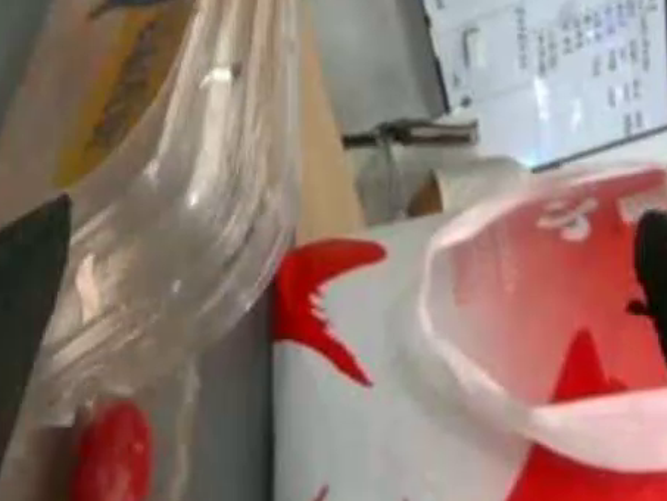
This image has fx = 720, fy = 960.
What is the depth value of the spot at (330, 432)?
~387 millimetres
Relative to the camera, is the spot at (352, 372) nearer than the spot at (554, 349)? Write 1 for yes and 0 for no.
0
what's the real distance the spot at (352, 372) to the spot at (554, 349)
~111 millimetres
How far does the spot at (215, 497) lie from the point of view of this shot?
~351 millimetres
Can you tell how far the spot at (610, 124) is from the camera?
~3294 millimetres
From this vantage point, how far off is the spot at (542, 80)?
~3243 millimetres
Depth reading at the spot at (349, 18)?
~3448 millimetres
